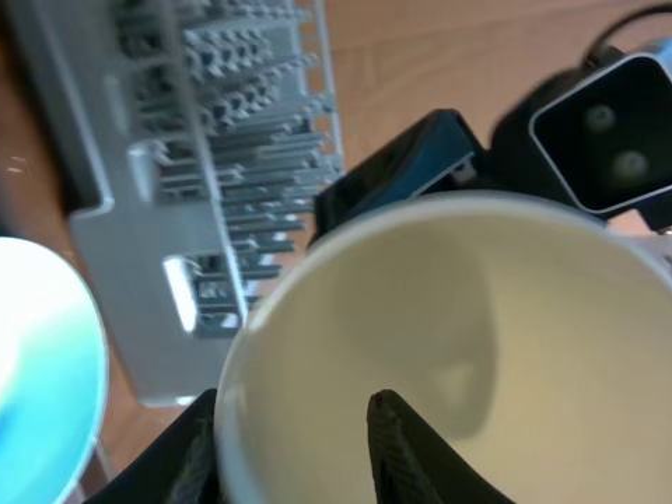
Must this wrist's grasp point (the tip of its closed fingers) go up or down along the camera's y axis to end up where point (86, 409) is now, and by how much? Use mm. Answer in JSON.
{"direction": "down", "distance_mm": 46}

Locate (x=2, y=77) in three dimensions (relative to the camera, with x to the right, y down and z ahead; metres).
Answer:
(-0.179, -0.094, 0.227)

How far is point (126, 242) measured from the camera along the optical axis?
27.0 centimetres

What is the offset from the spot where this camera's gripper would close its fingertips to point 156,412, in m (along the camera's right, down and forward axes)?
(-0.136, 0.095, 0.258)

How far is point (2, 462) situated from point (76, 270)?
0.383ft

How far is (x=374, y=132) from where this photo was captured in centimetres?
83.0

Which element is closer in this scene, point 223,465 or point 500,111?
point 223,465

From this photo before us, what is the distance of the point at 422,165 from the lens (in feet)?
0.500

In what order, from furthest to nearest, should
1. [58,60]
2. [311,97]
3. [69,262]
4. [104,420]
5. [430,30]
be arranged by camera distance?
[430,30] → [311,97] → [104,420] → [69,262] → [58,60]

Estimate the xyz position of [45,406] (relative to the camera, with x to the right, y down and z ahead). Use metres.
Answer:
(-0.147, 0.079, 0.217)

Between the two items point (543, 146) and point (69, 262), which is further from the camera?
point (69, 262)

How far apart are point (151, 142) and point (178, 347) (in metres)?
0.140

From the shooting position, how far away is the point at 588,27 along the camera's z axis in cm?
72.4

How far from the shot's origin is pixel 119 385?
0.310m

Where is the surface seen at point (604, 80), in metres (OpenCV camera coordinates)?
(0.083, -0.053, 0.148)

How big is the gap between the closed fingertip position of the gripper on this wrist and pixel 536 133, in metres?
0.130

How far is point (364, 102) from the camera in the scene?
32.00 inches

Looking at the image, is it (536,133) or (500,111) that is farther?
(500,111)

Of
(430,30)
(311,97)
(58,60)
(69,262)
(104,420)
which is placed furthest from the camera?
(430,30)

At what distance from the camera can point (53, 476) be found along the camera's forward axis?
0.196 m

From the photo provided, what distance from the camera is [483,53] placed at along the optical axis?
75.7cm

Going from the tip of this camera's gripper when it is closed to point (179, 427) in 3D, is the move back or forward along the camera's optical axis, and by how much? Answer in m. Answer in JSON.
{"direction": "back", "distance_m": 0.022}

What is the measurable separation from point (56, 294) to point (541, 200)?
0.703ft

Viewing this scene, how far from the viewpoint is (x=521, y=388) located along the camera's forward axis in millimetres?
122

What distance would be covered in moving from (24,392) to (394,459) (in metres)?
0.225

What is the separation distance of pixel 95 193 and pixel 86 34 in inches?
3.39

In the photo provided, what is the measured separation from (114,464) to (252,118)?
1.386 ft
